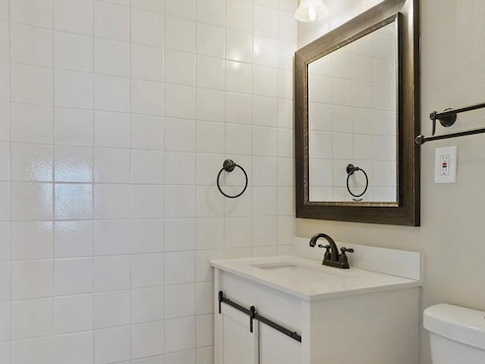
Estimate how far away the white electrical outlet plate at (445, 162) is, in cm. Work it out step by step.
Edges: (446, 146), (445, 183)
True size: about 12.2 cm
Size in pixels = sqrt((446 - 445)^2 + (183 - 146)^2) = 37 px
Focal length: about 390 px
Depth = focal length * true size / size in pixels = 390 * 12.2 / 37 = 128.6 cm
